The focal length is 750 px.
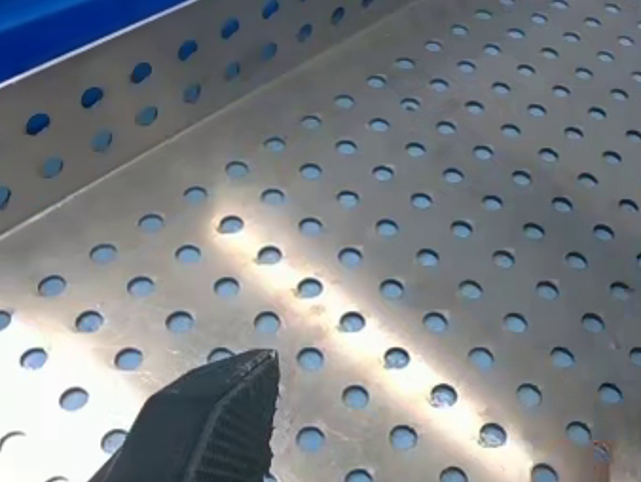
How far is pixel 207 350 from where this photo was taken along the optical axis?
7.82 inches

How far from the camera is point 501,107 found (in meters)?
0.265

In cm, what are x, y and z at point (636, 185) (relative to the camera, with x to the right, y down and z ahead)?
(10.7, -1.9, 24.4)

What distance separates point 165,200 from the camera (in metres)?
0.230

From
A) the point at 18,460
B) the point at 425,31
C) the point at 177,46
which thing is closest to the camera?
the point at 18,460

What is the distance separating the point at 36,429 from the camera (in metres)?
0.182

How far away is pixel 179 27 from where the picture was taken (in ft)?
0.718

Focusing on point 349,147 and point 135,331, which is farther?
point 349,147

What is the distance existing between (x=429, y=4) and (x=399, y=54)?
0.036m

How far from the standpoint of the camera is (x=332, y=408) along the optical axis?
0.189 m

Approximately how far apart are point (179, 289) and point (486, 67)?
14.5 centimetres

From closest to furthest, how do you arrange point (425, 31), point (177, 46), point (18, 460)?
point (18, 460)
point (177, 46)
point (425, 31)

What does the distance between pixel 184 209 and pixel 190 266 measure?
0.021 m

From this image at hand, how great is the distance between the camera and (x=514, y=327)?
209 mm

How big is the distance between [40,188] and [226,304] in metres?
0.061

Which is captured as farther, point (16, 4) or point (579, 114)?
point (579, 114)

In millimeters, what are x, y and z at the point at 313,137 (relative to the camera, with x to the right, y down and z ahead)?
(-2, -34, 251)

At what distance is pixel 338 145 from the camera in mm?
251

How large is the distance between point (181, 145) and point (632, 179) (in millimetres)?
149

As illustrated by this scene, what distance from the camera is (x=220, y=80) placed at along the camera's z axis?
0.806ft

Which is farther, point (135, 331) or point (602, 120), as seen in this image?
point (602, 120)

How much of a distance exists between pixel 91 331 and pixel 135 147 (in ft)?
0.202

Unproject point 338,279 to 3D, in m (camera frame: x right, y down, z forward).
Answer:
(0.006, 0.011, 0.215)
